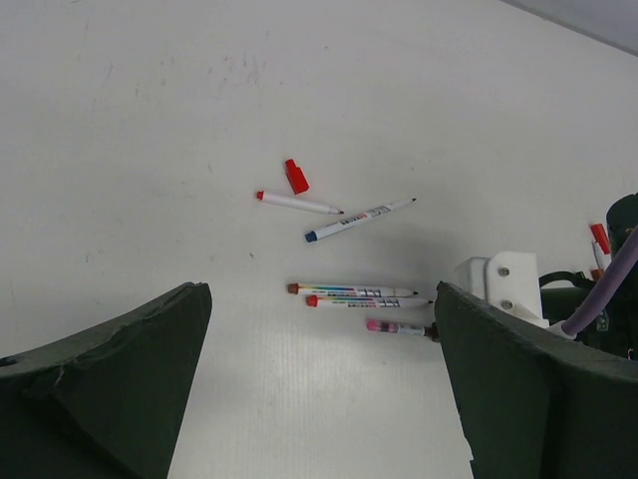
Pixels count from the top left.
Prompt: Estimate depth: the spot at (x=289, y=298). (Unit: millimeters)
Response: Roughly 360 mm

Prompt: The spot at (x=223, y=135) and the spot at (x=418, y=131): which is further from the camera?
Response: The spot at (x=418, y=131)

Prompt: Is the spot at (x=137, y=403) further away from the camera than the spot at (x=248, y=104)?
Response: No

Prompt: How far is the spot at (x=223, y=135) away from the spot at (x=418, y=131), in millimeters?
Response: Roughly 224 mm

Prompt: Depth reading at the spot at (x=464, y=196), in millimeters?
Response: Roughly 456 mm

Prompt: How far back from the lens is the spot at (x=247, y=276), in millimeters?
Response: Roughly 352 mm

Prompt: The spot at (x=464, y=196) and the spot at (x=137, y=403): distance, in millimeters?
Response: Roughly 430 mm

